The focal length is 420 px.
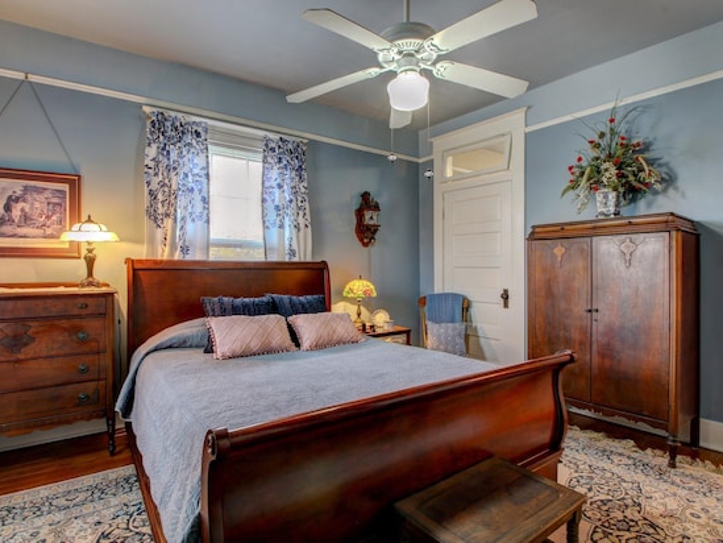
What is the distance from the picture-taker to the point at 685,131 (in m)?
3.08

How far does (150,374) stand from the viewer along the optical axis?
7.90 ft

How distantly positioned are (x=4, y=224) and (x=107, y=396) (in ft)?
4.52

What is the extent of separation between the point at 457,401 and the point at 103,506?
6.48 feet

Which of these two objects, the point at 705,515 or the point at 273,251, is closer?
the point at 705,515

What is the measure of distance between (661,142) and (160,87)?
4.01 meters

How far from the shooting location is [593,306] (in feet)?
10.2

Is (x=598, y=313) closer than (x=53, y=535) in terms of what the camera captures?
No

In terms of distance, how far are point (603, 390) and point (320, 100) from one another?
3.60 m

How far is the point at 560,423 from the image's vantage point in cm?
225

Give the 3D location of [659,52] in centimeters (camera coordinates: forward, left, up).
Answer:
(320, -231, 170)

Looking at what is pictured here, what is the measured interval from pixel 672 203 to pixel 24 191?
4730 mm

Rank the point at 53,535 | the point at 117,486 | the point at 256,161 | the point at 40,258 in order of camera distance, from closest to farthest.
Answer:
the point at 53,535 → the point at 117,486 → the point at 40,258 → the point at 256,161

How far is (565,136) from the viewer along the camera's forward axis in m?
3.80

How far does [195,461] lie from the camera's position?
55.1 inches

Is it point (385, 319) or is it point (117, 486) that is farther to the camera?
point (385, 319)

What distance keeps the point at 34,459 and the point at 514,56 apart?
14.8 feet

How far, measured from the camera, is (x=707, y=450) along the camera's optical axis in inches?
115

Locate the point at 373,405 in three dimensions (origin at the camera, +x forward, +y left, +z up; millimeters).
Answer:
(1426, -41, -456)

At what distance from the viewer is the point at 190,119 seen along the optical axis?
3511 millimetres

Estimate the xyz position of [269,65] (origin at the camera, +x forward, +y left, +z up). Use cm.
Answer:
(351, 77, 172)

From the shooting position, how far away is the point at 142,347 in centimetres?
293

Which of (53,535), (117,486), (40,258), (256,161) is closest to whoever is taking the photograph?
(53,535)
